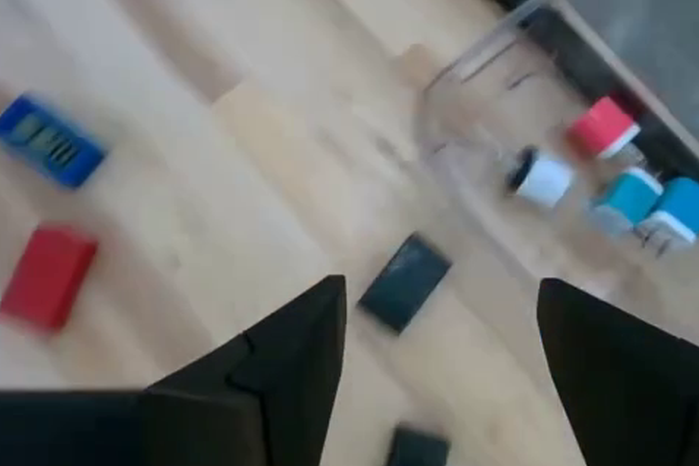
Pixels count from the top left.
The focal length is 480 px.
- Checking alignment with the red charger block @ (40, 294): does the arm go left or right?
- left
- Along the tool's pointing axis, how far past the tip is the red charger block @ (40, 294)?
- 159 mm
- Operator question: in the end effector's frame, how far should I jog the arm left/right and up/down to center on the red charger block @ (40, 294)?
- left by 232 mm and down by 91 mm
